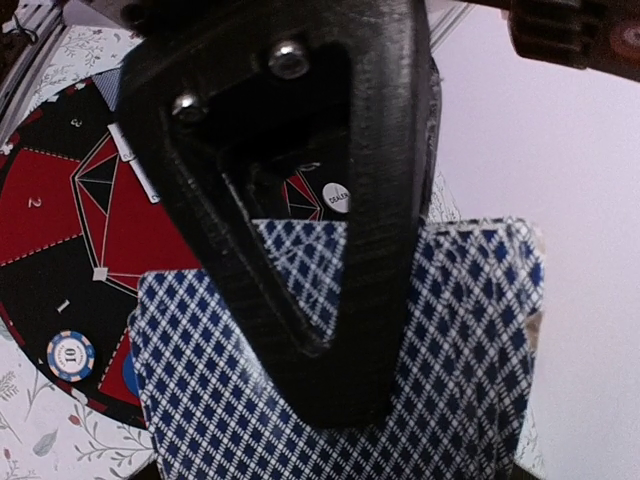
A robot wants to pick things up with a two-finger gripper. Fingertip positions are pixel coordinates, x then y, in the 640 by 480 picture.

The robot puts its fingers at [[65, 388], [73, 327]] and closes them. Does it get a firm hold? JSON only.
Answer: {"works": true}

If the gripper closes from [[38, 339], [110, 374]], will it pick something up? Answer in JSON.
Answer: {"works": true}

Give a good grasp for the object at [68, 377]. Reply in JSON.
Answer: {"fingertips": [[49, 385], [96, 332]]}

